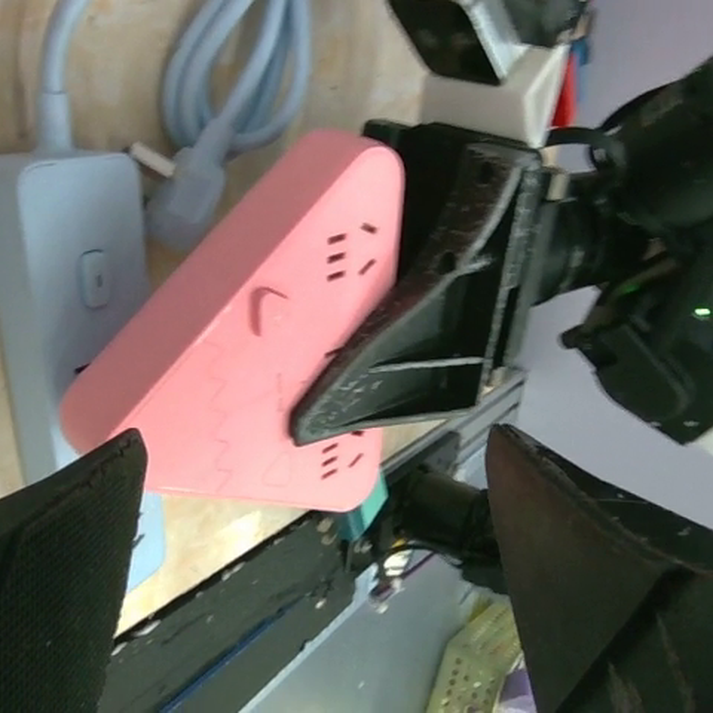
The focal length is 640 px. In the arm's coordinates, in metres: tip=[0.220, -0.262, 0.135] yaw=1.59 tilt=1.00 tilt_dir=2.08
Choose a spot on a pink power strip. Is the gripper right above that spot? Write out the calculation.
Pink power strip: at (201, 375)
Spot straight below the gripper: (141, 366)
Error right in the picture ~ 0.014 m
Error up in the picture ~ -0.005 m
Picture right, in the arm's axes = (cos(yaw), sin(yaw)) = (cos(1.59), sin(1.59)) = (-0.019, 1.000)
Picture up, in the arm's axes = (-sin(yaw), cos(yaw)) = (-1.000, -0.019)
Move = error right * picture right + error up * picture up = 0.014 * (-0.019, 1.000) + (-0.005) * (-1.000, -0.019) = (0.005, 0.014) m
Target = tip + move = (0.220, -0.262) + (0.005, 0.014) = (0.225, -0.248) m
Distance to move = sqrt(0.005**2 + 0.014**2) = 0.015 m
Lined up (within 0.02 m)? 0.015 < 0.02, so yes
